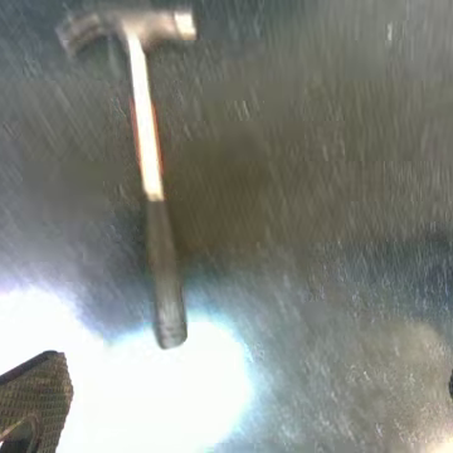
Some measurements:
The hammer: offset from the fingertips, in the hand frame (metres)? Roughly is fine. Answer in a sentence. Travel 0.06 meters to the left, 0.07 meters up and 0.16 meters forward.
